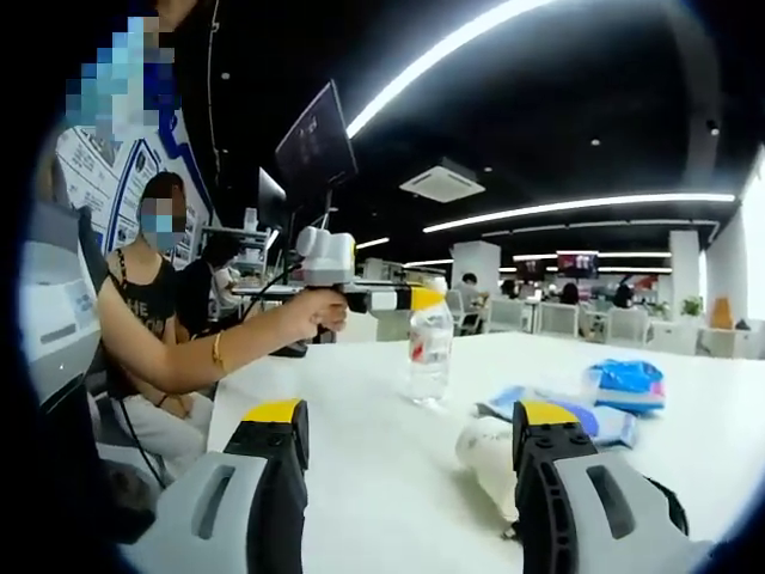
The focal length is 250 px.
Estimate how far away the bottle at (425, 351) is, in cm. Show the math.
Real size ≈ 5.8 cm
Edges: (409, 351), (450, 353)
Size in the image = sqrt((450 - 409)^2 + (353 - 351)^2) = 41 px
Depth = focal length * real size / size in the image = 250 * 5.8 / 41 = 35.4 cm
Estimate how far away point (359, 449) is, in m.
0.217
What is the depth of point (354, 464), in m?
0.190
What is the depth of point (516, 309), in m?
2.800
